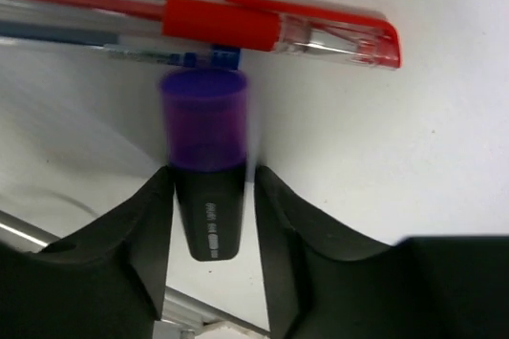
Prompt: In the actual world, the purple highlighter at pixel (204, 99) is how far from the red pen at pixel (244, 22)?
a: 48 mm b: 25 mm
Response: b

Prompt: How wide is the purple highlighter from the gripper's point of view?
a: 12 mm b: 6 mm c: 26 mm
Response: c

